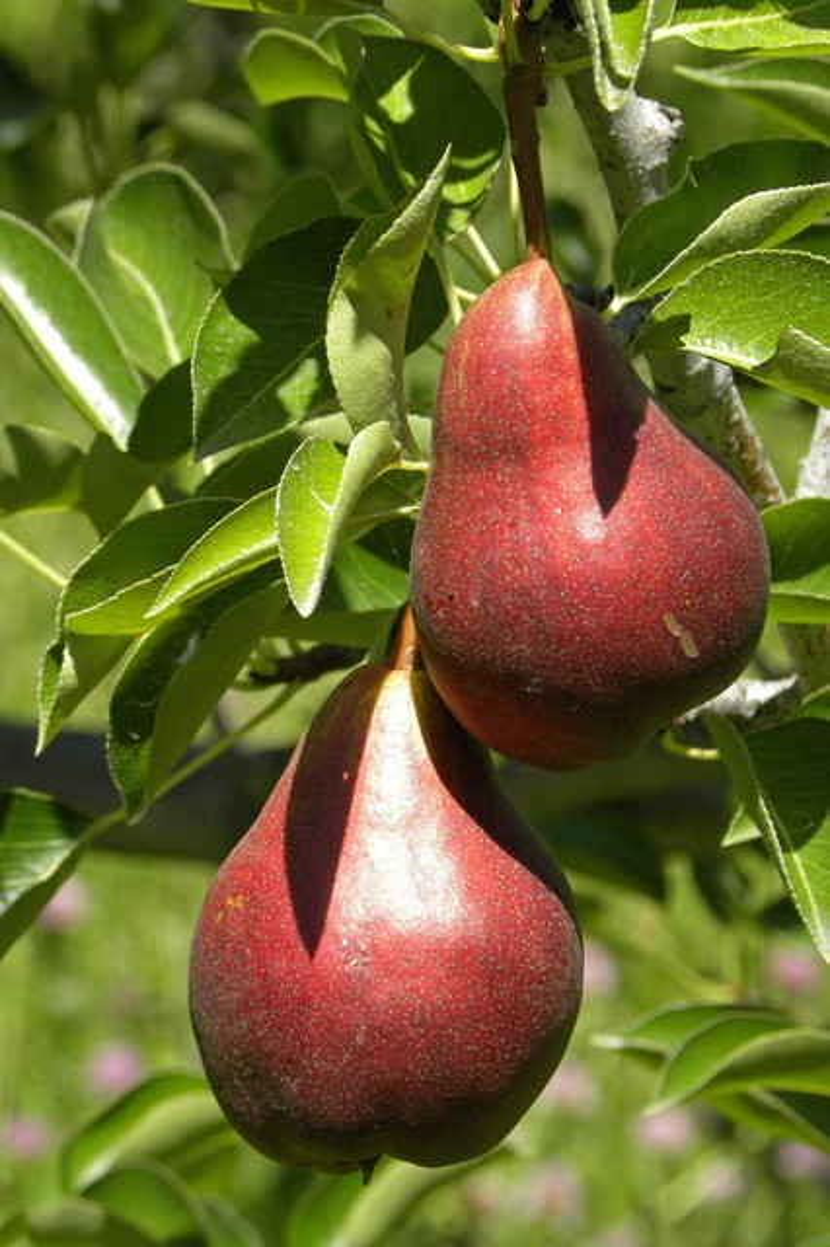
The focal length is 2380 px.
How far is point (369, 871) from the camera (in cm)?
44.1
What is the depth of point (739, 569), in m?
0.432
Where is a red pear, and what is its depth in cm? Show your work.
Pixel: (575, 540)
Endpoints: (517, 271), (622, 755)
Size in pixels = √((622 - 517)² + (755 - 271)²) = 495 px
Actual size ≈ 8.9 cm
Distance = focal length · actual size / size in pixels = 2380 · 8.9 / 495 = 42.8 cm
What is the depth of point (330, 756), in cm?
46.2
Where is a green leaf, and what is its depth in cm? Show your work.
Pixel: (378, 310)
Endpoints: (355, 431), (447, 152)
Size in pixels = √((447 - 355)² + (431 - 152)²) = 294 px
Actual size ≈ 5.5 cm
Distance = focal length · actual size / size in pixels = 2380 · 5.5 / 294 = 44.5 cm
